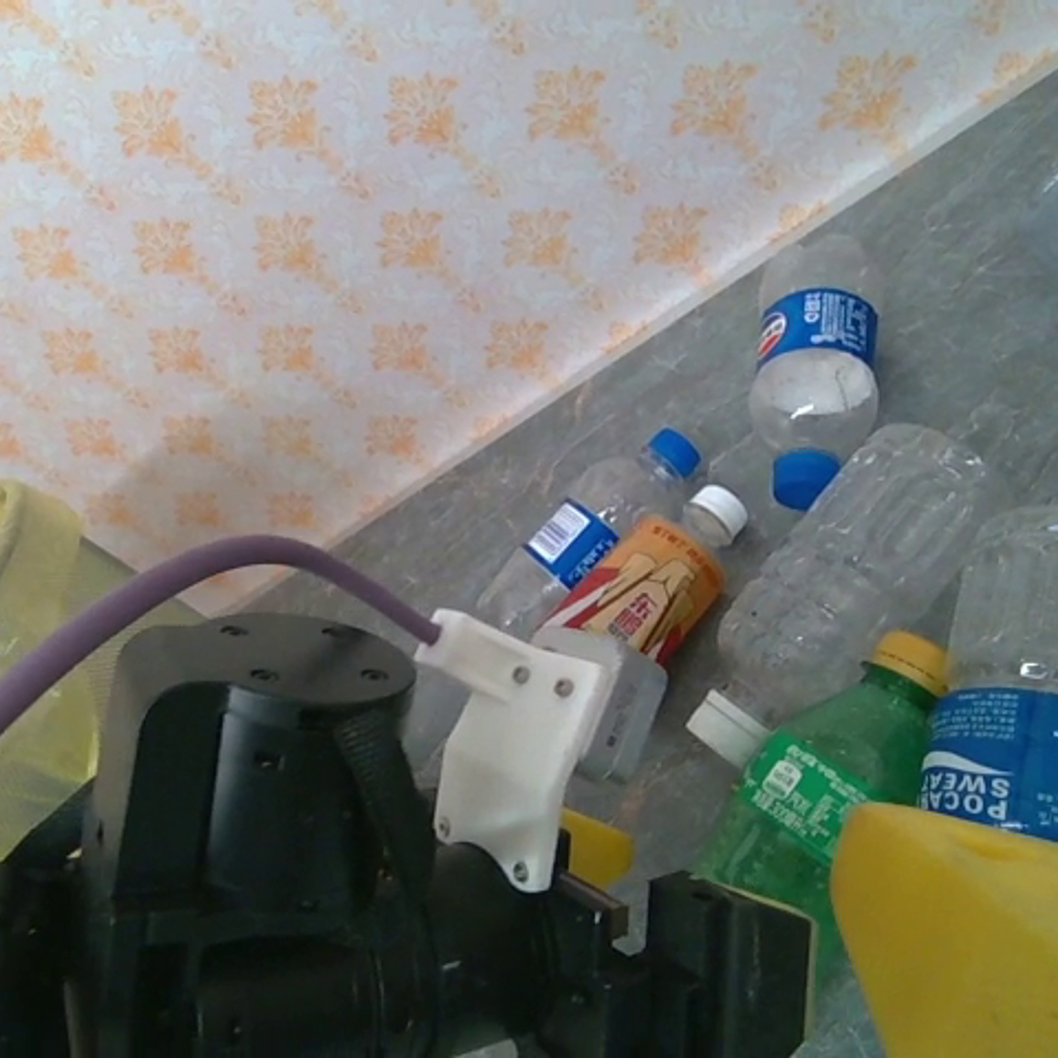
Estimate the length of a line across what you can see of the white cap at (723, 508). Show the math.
Physical span ≈ 2.9 cm
Opposite edges: (702, 489), (743, 526)
Span in pixels = √((743 - 702)² + (526 - 489)²) = 55 px
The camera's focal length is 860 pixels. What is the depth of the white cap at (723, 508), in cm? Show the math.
Depth = focal length · physical span / span in pixels = 860 · 2.9 / 55 = 45.3 cm
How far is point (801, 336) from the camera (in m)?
0.441
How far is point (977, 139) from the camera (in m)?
0.503
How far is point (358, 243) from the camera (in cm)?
64.5
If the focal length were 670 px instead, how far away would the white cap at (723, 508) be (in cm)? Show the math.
Depth = focal length · physical span / span in pixels = 670 · 2.9 / 55 = 35.3 cm
